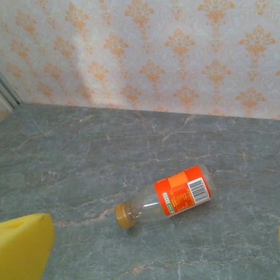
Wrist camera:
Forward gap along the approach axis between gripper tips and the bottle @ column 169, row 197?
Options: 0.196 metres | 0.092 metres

0.196 metres

